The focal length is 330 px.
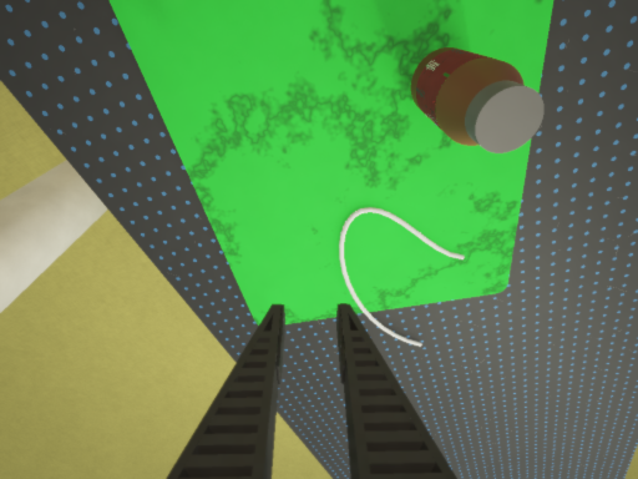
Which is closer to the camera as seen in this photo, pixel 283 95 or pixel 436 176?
pixel 283 95

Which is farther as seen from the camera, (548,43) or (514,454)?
(514,454)

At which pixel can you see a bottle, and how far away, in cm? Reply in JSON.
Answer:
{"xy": [476, 100], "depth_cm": 15.5}

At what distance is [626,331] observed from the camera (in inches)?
15.21

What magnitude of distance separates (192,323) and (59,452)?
5.018 feet

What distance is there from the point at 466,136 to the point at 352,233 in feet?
0.48

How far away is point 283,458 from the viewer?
208.1 cm

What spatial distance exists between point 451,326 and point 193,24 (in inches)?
14.51

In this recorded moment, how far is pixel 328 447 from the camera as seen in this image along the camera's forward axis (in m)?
0.54

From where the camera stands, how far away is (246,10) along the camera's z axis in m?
0.21

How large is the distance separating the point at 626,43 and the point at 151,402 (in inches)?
81.20

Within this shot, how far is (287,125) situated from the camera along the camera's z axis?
247 millimetres

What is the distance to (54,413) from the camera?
1757 millimetres

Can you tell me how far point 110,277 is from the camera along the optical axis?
1.23 metres

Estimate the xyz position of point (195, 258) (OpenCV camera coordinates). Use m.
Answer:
(-0.119, 0.019, 0.320)

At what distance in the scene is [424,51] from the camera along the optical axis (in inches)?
8.70

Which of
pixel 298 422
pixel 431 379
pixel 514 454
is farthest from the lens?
pixel 514 454

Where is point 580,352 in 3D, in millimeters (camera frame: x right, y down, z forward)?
(319, 138, 408)
